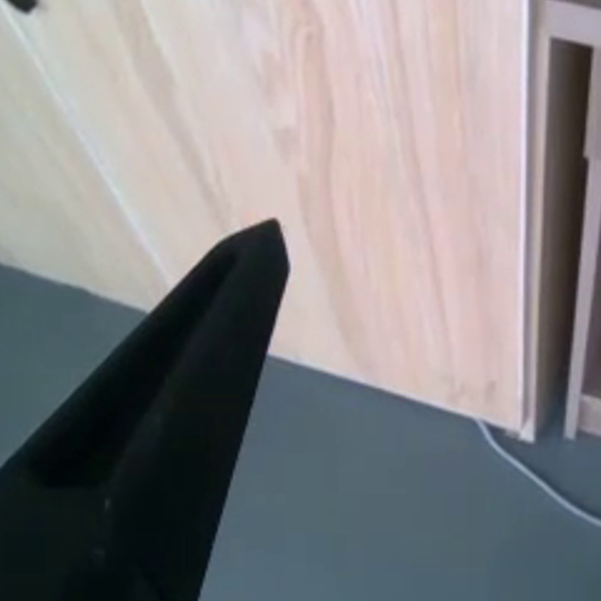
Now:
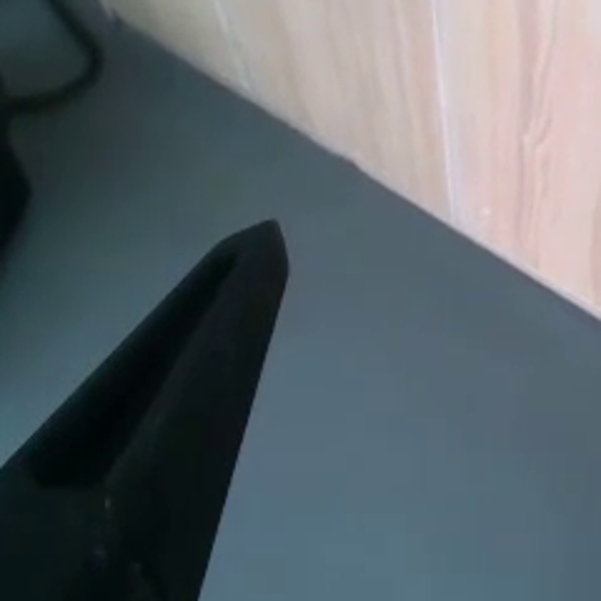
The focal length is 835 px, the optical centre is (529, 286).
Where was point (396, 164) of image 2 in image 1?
[119, 285]
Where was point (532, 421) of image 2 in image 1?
[335, 520]
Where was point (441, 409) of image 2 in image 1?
[235, 535]
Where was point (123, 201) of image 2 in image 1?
out of view
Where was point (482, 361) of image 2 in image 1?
[269, 469]
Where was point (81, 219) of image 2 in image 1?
out of view
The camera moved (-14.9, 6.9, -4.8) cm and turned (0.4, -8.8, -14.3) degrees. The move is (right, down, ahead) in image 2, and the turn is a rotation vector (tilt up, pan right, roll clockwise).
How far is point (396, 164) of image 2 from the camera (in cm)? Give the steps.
Same point in image 1: (119, 285)
Lens distortion: small
With the camera's turn undone = (119, 285) rotated by (-0.4, 8.8, 14.3) degrees = (278, 211)
Shift in x = 278 - 396 = -118 px
Pixels from centre = 278 - 529 = -251 px
Depth = (focal length · move right - pixels from centre · move ahead) / shift = (835 · (-14.9) - (-251) · (-4.8)) / (-118) = (-12441.5 - 1204.8) / (-118) = -13646.3 / (-118) = 115.6 cm
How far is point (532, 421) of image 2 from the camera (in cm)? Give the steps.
Same point in image 1: (335, 520)
Lens distortion: small
With the camera's turn undone = (335, 520) rotated by (-0.4, 8.8, 14.3) degrees = (414, 481)
Shift in x = 414 - 532 = -118 px
Pixels from centre = 414 - 529 = -115 px
Depth = (focal length · move right - pixels from centre · move ahead) / shift = (835 · (-14.9) - (-115) · (-4.8)) / (-118) = (-12441.5 - 552) / (-118) = -12993.5 / (-118) = 110.1 cm
